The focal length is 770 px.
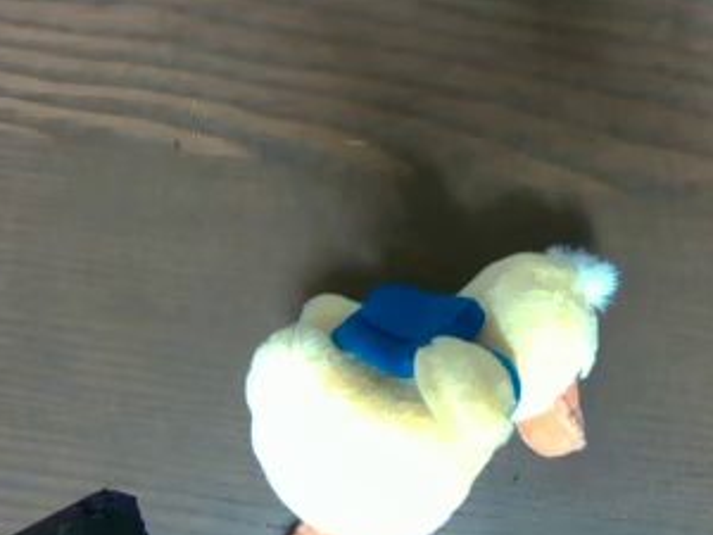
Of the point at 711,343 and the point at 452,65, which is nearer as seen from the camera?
the point at 711,343

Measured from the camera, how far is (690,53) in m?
0.280

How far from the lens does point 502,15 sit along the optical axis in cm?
29.1

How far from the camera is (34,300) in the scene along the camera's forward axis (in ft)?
0.990

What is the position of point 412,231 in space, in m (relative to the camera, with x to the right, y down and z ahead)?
(0.021, -0.013, 0.286)

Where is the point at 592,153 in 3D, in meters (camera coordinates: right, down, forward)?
(0.089, -0.043, 0.281)

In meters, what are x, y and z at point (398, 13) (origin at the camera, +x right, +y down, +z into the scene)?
(0.017, -0.097, 0.296)

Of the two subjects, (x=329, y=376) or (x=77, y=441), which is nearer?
(x=329, y=376)

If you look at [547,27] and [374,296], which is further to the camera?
[547,27]

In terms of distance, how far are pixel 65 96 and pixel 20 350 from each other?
9.4 cm

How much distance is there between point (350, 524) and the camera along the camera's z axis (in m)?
0.227

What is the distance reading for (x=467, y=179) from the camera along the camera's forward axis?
0.938 feet

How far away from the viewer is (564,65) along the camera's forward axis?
286 mm

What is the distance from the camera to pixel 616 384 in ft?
0.888

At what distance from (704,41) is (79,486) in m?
0.282

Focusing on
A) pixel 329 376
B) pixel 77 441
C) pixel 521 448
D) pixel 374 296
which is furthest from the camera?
pixel 77 441

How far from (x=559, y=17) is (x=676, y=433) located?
163mm

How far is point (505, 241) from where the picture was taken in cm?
28.1

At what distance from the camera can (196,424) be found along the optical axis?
0.289 meters

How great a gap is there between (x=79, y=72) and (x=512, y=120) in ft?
0.532

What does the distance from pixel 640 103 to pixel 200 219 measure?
6.69 inches

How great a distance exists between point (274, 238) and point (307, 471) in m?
0.097

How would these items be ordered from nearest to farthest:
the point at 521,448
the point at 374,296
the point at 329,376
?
the point at 329,376
the point at 374,296
the point at 521,448
